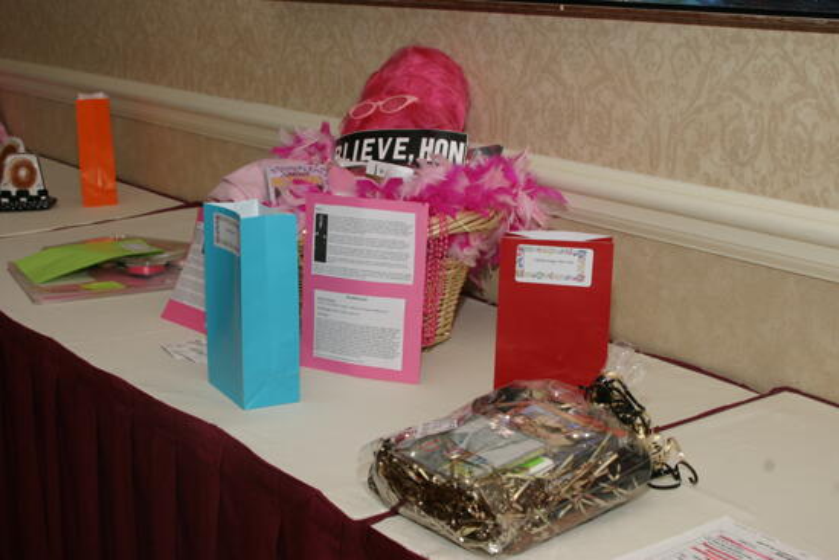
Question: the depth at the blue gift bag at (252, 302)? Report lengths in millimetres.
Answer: 2110 mm

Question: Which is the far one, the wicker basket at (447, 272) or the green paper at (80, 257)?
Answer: the green paper

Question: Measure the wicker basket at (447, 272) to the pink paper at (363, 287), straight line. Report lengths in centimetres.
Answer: 14.9 cm

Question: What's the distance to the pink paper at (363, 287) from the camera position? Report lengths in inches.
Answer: 88.6 in

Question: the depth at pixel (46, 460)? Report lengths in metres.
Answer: 2.482 m

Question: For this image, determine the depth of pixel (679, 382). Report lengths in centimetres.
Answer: 231.4 cm

